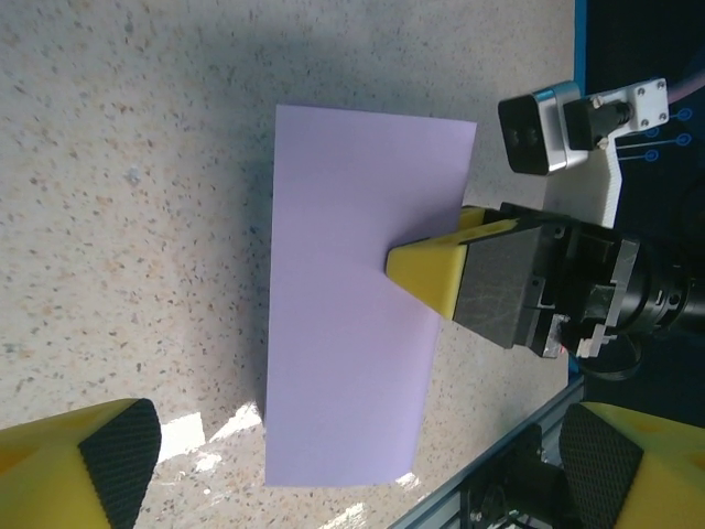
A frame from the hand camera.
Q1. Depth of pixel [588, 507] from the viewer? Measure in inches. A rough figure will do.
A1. ~3 in

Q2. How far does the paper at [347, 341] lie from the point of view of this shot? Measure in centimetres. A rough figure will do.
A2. ~22 cm

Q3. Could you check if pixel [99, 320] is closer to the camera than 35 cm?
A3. yes

